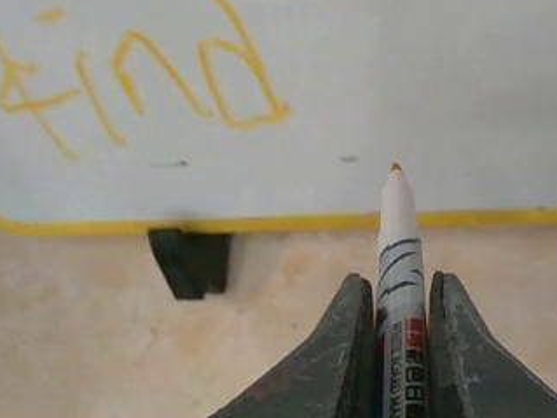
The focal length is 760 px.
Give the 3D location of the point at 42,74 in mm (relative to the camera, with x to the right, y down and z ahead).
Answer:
(-79, -47, 279)

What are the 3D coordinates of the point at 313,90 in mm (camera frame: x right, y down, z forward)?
(12, -37, 239)

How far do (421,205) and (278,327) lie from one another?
82 millimetres

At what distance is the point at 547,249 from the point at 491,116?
6.6 cm

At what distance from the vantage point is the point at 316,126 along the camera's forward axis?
247mm

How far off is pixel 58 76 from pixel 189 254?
0.251 feet

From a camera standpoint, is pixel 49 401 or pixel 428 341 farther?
pixel 49 401

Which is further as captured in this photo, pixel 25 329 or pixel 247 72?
pixel 25 329

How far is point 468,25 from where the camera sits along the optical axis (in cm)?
20.5

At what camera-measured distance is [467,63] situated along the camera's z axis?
0.213 m

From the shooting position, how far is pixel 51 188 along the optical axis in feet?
1.030

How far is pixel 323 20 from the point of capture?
22.3 centimetres

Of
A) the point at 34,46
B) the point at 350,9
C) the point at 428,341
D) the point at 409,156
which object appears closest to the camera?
the point at 428,341

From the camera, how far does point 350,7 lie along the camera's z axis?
21.7 centimetres

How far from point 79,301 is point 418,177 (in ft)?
0.557

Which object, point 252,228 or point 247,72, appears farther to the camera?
point 252,228

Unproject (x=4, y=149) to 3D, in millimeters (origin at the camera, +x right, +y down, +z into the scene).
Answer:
(-101, -23, 310)

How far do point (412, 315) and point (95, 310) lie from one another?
0.241m

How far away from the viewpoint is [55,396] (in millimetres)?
336

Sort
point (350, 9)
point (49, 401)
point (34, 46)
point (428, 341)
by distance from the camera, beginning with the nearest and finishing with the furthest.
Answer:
point (428, 341)
point (350, 9)
point (34, 46)
point (49, 401)

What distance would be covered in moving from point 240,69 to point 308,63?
0.078ft

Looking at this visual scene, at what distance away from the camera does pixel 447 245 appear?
276mm

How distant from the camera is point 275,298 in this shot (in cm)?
30.3
